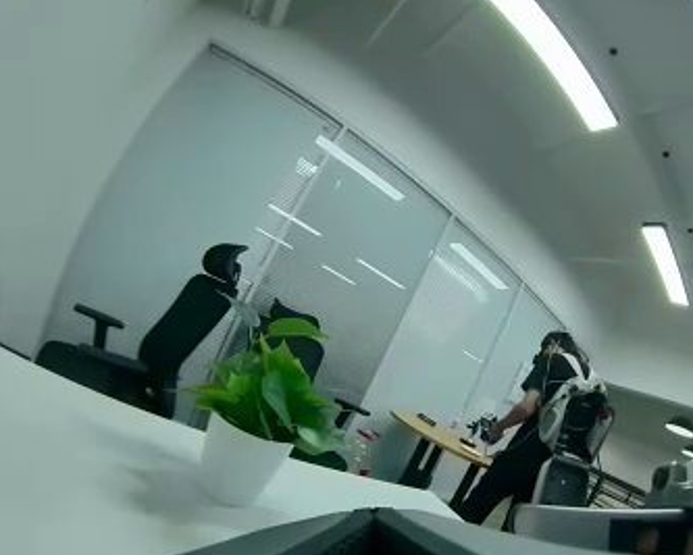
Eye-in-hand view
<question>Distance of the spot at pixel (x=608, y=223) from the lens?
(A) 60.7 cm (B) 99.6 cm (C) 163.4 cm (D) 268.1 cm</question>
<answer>(D) 268.1 cm</answer>
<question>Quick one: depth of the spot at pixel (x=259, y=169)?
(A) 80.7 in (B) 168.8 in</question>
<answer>(A) 80.7 in</answer>
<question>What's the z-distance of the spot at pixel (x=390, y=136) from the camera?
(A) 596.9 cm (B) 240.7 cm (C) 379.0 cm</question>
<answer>(B) 240.7 cm</answer>
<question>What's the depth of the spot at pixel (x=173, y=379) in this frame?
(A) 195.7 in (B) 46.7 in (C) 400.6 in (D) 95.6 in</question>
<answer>(B) 46.7 in</answer>
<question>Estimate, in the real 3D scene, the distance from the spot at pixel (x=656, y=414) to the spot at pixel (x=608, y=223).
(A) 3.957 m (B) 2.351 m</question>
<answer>(B) 2.351 m</answer>
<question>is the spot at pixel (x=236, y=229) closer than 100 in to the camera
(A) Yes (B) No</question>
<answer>(A) Yes</answer>
